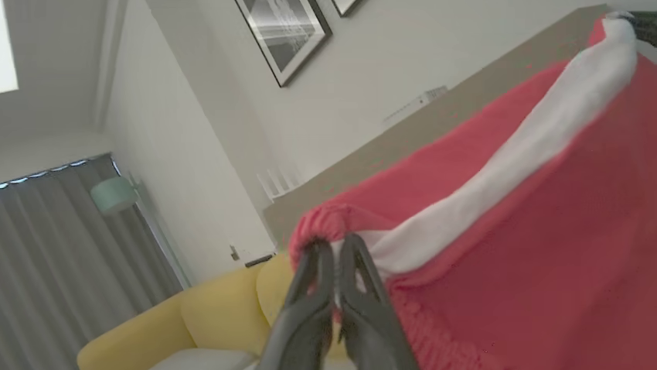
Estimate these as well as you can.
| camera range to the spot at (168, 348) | 2.36 m. |
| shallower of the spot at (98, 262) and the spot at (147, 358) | The spot at (147, 358). |
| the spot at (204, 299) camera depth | 2.02 m. |
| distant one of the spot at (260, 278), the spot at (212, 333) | The spot at (212, 333). |
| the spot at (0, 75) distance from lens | 2.32 m. |
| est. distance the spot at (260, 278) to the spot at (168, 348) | 1.31 m. |
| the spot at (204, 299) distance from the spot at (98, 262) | 1.62 m. |
